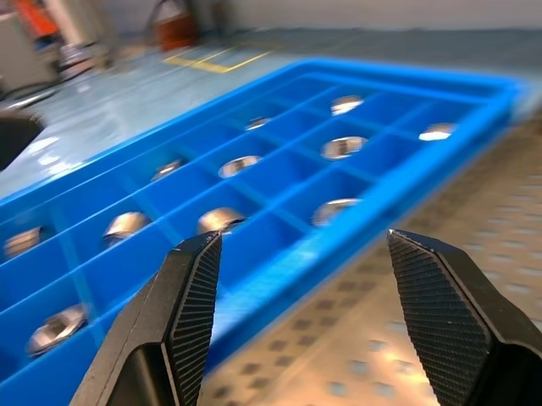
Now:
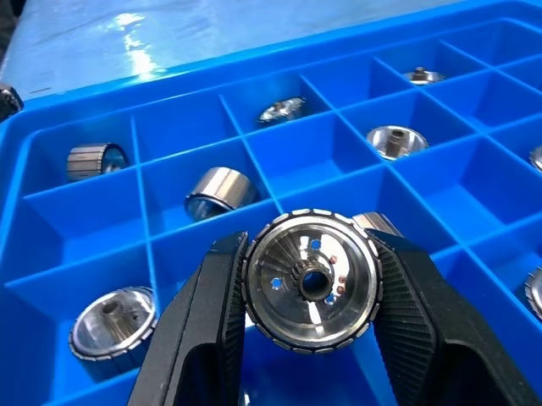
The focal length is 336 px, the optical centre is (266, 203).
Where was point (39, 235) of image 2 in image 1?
out of view
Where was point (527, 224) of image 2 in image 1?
[307, 186]
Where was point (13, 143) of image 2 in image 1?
out of view
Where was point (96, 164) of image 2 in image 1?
[28, 242]
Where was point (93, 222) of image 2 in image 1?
[33, 285]
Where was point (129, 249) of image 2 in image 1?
[60, 280]
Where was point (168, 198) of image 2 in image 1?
[89, 251]
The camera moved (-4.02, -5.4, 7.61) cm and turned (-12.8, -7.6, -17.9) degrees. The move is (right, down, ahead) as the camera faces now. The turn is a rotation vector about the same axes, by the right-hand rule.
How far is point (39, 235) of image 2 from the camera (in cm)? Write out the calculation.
Match in image 1: out of view, so can't triangulate
Depth by eye ≈ 15.3 cm
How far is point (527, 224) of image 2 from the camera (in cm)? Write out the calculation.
Match in image 1: (307, 186)
Lens distortion: small
Without the rotation = (307, 186) rotated by (12.8, 7.6, 17.9) degrees = (370, 130)
Parallax in x = 370 - 527 = -157 px
Pixels from centre = 370 - 266 = 104 px
Depth = (focal length * move right - pixels from centre * move ahead) / parallax = (336 * (-4.02) - 104 * 7.61) / (-157) = (-1350.72 - 791.44) / (-157) = -2142.16 / (-157) = 13.6 cm
